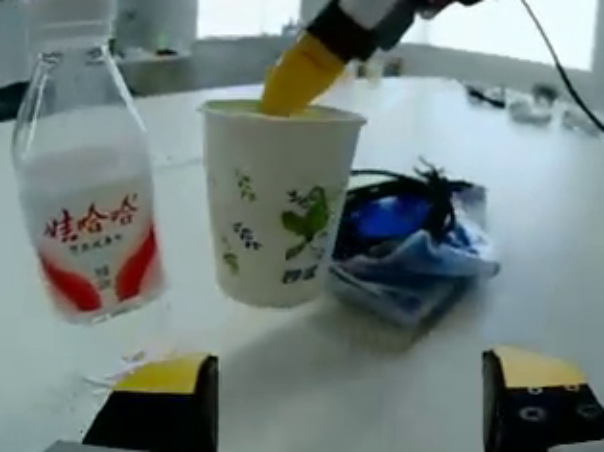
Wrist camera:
Were the photo reflected across its horizontal midline, where would the bottle at column 81, row 158 end up, left or right?
[1] right
[2] left
2
If you extend the line from the paper cup through the bottle at column 81, row 158 beyond the bottle at column 81, row 158, does it keep heading left or right horizontally?
[1] right
[2] left
2
